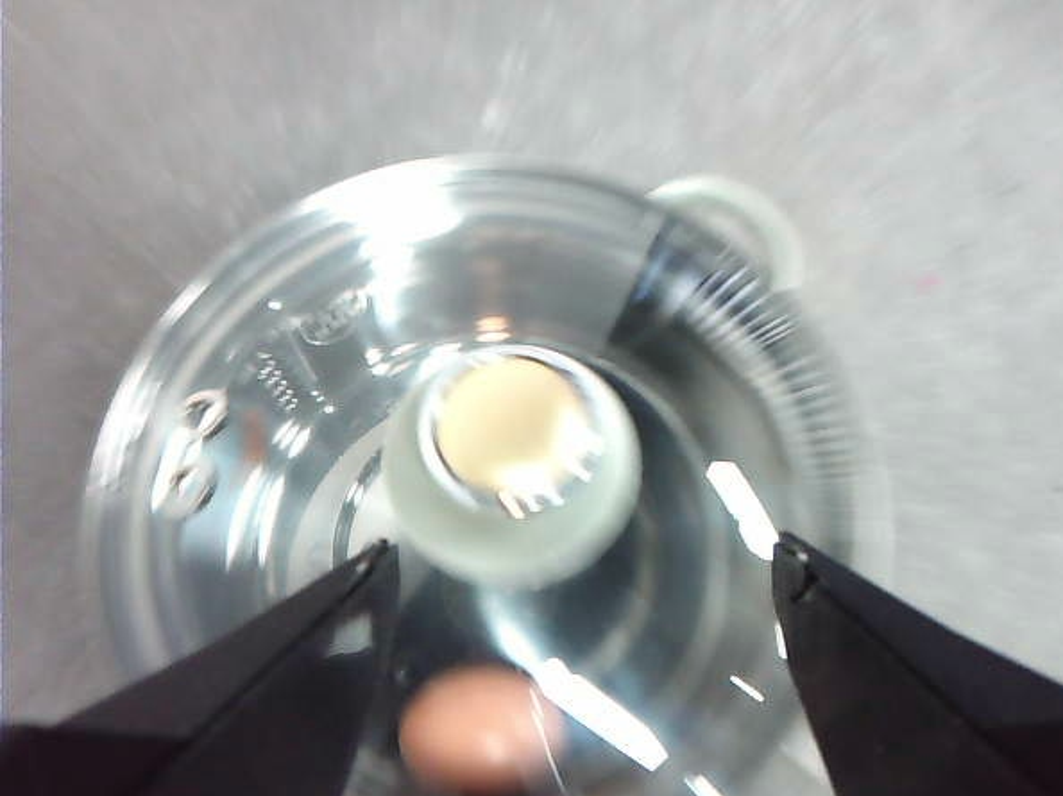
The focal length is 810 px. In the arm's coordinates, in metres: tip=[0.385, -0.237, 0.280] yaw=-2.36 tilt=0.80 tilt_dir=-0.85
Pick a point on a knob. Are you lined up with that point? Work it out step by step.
Knob: at (514, 462)
Going straight down, the gripper lands at: (554, 706)
Error right in the image ≈ -0.014 m
Error up in the image ≈ 0.042 m
Image right, in the arm's axes = (cos(yaw), sin(yaw)) = (cos(-2.36), sin(-2.36)) = (-0.710, -0.704)
Image up, in the arm's axes = (-sin(yaw), cos(yaw)) = (0.704, -0.710)
Move = error right × image right + error up × image up = -0.014 × (-0.710, -0.704) + 0.042 × (0.704, -0.710) = (0.040, -0.020) m
Goal = tip + move = (0.385, -0.237) + (0.040, -0.020) = (0.425, -0.257) m
Length of the move = √(0.040² + (-0.020)²) = 0.045 m
Lined up (within 0.02 m)? 0.045 ≥ 0.02, so no
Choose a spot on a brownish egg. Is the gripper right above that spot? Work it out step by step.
Brownish egg: at (480, 730)
Going straight down, the gripper lands at: (554, 706)
Error right in the image ≈ -0.028 m
Error up in the image ≈ -0.015 m
Image right, in the arm's axes = (cos(yaw), sin(yaw)) = (cos(-2.36), sin(-2.36)) = (-0.710, -0.704)
Image up, in the arm's axes = (-sin(yaw), cos(yaw)) = (0.704, -0.710)
Move = error right × image right + error up × image up = -0.028 × (-0.710, -0.704) + (-0.015) × (0.704, -0.710) = (0.009, 0.030) m
Goal = tip + move = (0.385, -0.237) + (0.009, 0.030) = (0.394, -0.207) m
Length of the move = √(0.009² + 0.030²) = 0.031 m
Lined up (within 0.02 m)? 0.031 ≥ 0.02, so no
